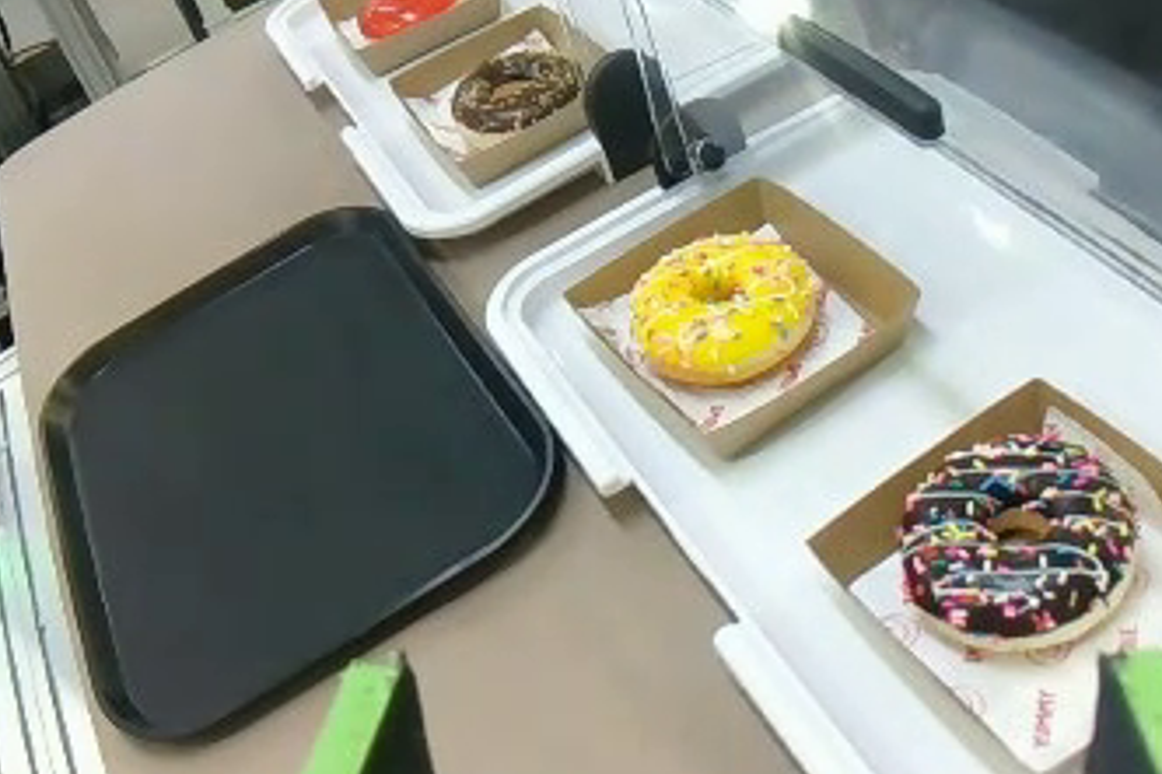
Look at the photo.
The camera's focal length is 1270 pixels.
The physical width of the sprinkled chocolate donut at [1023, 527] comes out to 88mm.
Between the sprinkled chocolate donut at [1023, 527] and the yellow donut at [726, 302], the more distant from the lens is the yellow donut.
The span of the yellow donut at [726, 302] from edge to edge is 89mm.
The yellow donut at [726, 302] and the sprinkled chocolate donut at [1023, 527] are 200mm apart.
